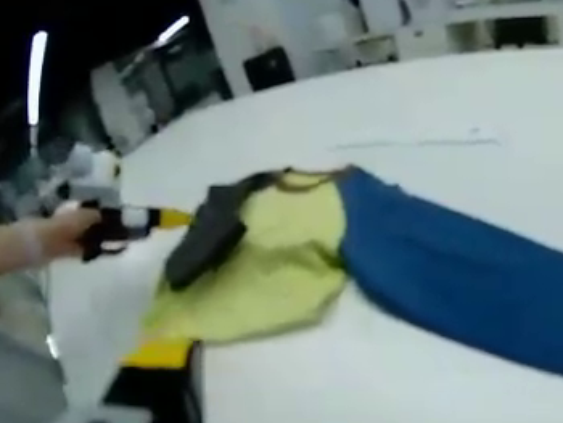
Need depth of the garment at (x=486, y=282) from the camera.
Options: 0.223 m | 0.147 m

0.223 m

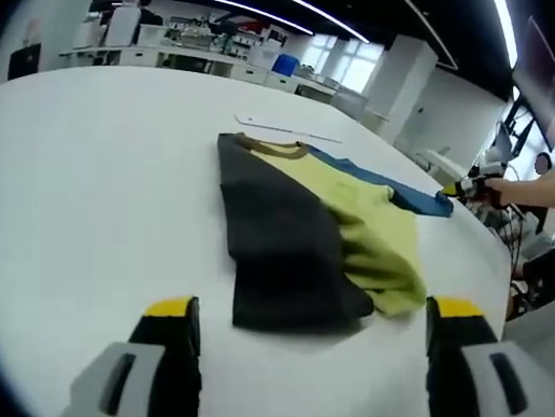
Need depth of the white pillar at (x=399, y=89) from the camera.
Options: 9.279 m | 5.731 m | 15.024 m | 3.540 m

3.540 m

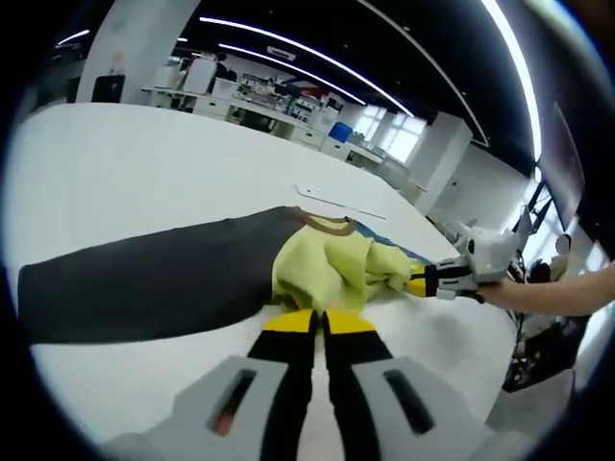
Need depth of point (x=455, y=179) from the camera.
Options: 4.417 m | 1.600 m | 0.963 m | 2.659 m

4.417 m

